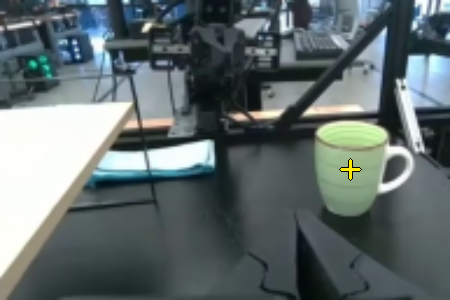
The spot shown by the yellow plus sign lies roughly 30.1cm from the fingertips.
